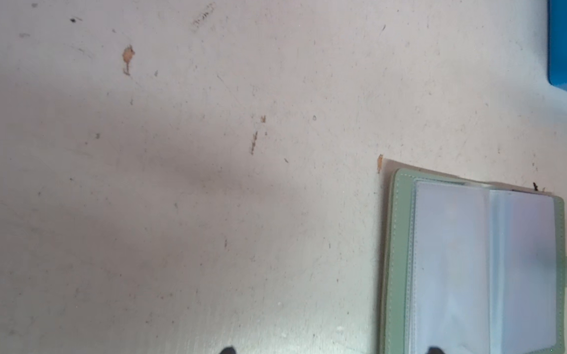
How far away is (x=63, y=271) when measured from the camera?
13.0cm

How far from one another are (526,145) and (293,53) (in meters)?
0.180

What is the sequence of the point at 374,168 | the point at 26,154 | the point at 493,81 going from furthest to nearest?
1. the point at 493,81
2. the point at 374,168
3. the point at 26,154

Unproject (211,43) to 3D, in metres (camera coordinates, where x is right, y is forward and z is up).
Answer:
(-0.030, 0.151, 0.054)

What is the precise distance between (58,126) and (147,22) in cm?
5.0

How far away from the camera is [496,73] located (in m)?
0.212

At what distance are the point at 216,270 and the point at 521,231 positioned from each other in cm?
18.9

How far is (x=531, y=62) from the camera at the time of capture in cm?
22.5

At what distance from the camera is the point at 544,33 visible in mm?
233

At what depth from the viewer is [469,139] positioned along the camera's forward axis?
0.200 metres

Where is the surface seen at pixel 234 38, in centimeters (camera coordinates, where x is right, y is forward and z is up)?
(-2.0, 15.5, 5.8)

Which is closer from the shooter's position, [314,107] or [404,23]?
[314,107]

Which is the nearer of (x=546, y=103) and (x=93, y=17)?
(x=93, y=17)

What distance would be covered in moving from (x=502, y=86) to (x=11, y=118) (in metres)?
0.259

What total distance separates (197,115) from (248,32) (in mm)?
43

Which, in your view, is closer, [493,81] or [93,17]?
[93,17]

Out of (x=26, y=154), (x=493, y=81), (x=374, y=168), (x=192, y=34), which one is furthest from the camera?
(x=493, y=81)

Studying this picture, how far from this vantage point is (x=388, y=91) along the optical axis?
0.181m

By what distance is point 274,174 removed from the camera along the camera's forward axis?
0.157 metres

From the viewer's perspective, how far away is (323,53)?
0.555ft

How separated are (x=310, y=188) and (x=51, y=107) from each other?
0.336 ft

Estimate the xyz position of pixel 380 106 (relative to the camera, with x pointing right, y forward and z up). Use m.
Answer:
(0.054, 0.179, 0.036)

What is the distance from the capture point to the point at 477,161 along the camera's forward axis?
0.659ft
